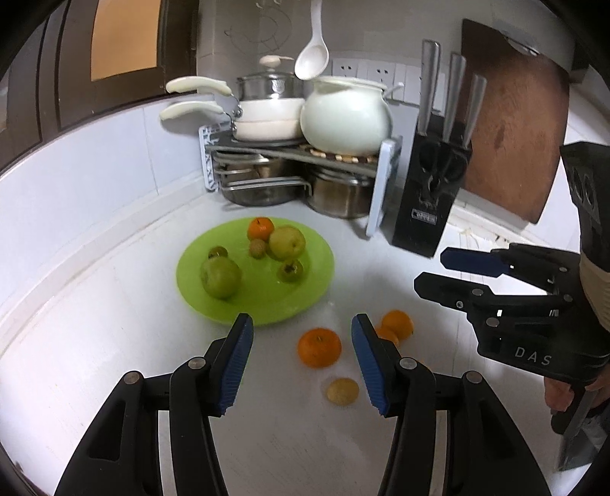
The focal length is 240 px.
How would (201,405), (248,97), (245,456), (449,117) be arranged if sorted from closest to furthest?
(201,405) → (245,456) → (449,117) → (248,97)

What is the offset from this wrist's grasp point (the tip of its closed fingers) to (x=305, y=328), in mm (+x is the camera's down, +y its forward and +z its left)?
(43, 126, -3)

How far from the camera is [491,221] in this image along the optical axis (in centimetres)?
41.0

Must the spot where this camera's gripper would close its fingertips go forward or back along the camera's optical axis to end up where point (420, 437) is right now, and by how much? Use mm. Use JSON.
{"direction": "back", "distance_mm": 88}

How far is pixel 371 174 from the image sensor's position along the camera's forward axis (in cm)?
31.6

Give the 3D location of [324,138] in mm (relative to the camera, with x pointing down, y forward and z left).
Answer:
(-183, 324, -33)

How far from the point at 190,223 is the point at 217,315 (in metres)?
0.256

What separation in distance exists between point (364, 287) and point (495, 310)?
0.223 m

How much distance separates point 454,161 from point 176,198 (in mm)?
526

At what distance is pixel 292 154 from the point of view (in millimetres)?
362

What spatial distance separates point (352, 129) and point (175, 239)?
0.346m

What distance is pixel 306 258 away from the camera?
0.334 metres

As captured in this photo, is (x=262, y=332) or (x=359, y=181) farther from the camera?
(x=359, y=181)

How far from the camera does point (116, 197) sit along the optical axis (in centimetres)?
33.7

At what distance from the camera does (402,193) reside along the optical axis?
49.9 centimetres

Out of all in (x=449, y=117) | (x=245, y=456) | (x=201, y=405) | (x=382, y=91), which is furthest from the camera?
(x=382, y=91)

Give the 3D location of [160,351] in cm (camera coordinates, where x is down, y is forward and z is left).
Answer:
(10.4, 21.6, 16.1)

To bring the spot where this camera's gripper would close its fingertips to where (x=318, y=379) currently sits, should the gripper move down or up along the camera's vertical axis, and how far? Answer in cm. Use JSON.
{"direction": "down", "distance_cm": 8.3}

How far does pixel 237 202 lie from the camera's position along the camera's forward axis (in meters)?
0.472

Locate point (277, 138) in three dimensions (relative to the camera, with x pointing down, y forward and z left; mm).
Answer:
(-224, 397, 47)

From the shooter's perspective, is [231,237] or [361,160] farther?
[231,237]

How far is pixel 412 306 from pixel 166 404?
29.4 cm

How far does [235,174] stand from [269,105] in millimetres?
150

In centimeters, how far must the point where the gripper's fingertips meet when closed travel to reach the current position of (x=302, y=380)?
11.4

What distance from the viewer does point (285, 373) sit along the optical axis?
0.212 metres

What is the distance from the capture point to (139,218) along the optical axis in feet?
1.278

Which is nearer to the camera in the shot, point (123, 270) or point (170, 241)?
point (123, 270)
